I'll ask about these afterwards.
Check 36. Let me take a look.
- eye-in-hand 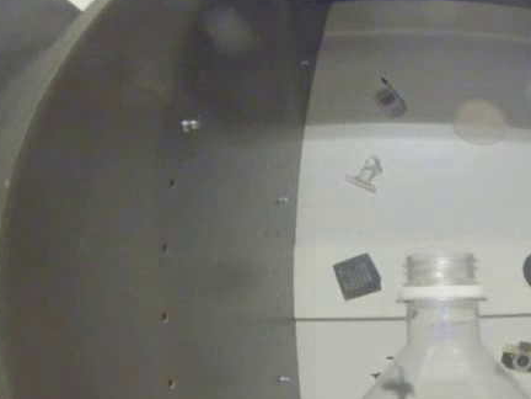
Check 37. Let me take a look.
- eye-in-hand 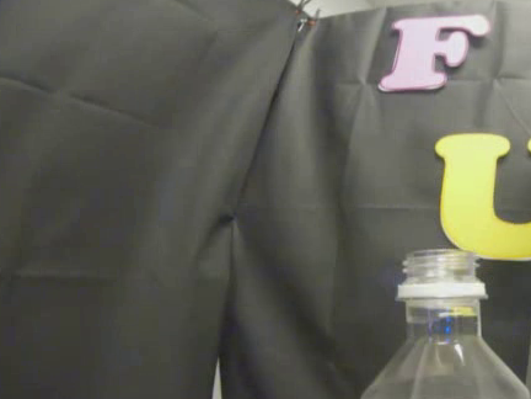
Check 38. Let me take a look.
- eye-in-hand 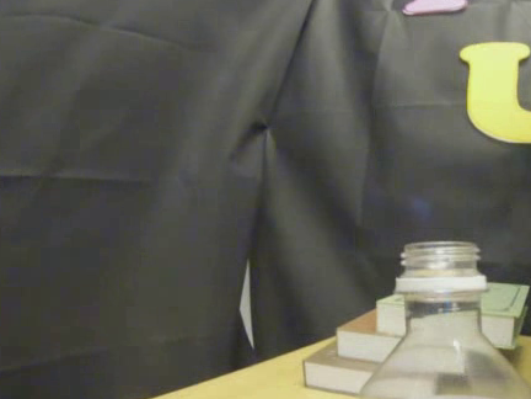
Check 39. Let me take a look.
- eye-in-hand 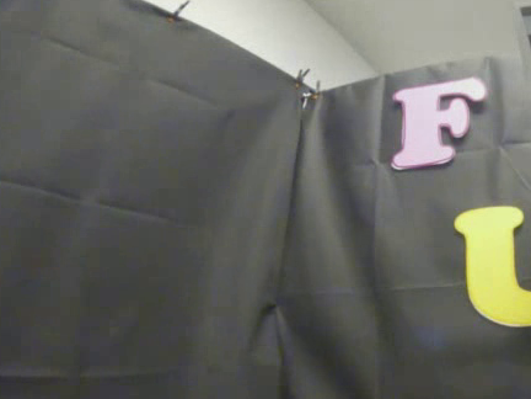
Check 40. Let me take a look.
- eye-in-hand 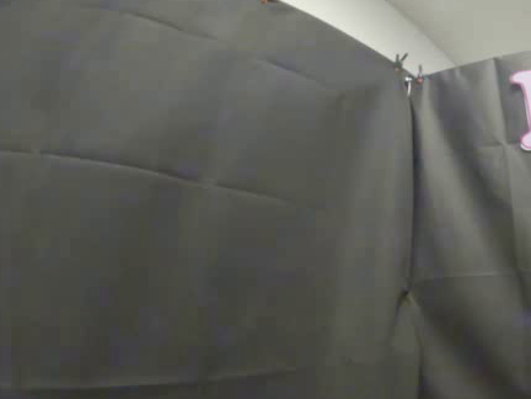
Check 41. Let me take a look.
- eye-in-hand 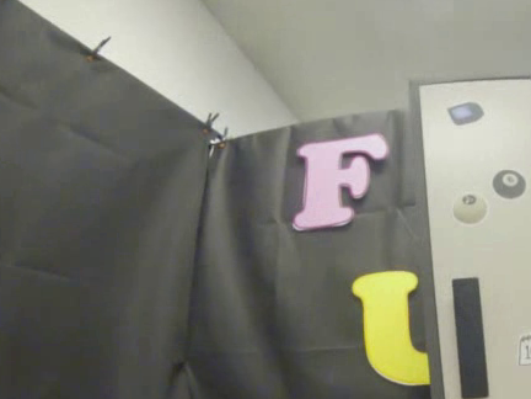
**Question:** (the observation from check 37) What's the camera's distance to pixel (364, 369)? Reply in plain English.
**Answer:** Estimated at 80.8 centimetres.

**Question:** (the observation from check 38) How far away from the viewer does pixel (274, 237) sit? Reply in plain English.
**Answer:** Maybe 107.8 centimetres.

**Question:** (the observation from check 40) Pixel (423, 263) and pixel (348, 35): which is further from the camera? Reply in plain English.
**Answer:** My answer is pixel (348, 35).

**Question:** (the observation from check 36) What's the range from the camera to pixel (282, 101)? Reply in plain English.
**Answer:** It's 35.6 centimetres away.

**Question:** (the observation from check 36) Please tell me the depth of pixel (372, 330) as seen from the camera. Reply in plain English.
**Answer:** 34.1 centimetres or so.

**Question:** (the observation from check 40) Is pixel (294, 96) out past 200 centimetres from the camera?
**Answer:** No

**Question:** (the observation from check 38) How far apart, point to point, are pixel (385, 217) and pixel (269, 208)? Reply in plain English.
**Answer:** Looks like 33.1 centimetres.

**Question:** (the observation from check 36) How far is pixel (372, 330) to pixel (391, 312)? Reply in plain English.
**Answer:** Roughly 2.7 centimetres.

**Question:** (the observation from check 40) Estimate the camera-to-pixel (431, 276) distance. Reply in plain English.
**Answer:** I'd estimate 95.4 centimetres.

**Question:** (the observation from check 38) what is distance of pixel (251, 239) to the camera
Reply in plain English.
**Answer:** 108.3 centimetres or so.

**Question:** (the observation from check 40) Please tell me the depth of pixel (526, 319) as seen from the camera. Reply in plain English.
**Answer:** Close to 73.8 centimetres.

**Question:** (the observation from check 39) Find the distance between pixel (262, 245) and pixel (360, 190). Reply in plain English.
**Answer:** Just about 33.8 centimetres.

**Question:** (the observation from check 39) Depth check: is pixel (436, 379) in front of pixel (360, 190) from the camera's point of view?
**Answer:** Yes

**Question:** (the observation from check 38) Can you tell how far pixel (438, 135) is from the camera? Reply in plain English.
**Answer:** I'd say 84.0 centimetres.

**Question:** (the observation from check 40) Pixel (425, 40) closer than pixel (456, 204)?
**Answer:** No

